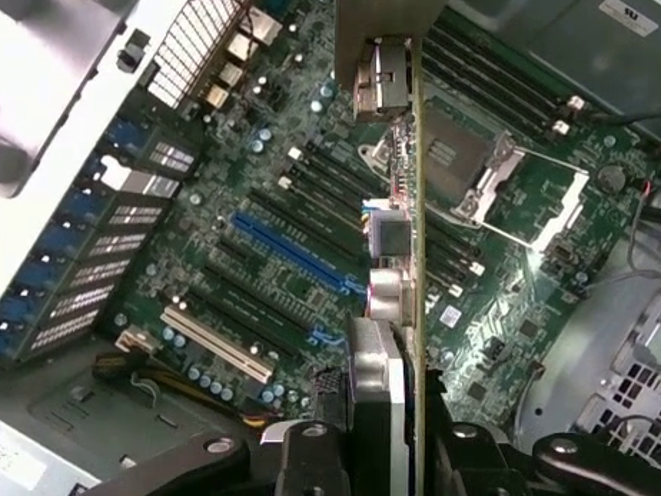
1. Is the gpu at 398,300 further away from the camera than the green motherboard at 246,202? True or false?
false
2. What's the distance between the gpu at 398,300 and the green motherboard at 246,202 in centimetres? No need to be exact.
27
3. How far back from the lens is the spot at 492,300 in centimetres? No need to be exact.
40
4. Say the depth of the spot at 85,268. Answer in centimetres. No need to be exact.
31
5. Give me the range from the camera to the spot at 637,390. Answer in centimetres. No need to be exact.
39
6. At what distance from the camera does the spot at 108,333 appear in centimetres? No need to be exact.
40
7. please estimate depth for the spot at 289,415
Answer in centimetres. No need to be exact.
40
8. Is the gap between the camera and the spot at 525,197 smaller than 96cm? True or false?
true
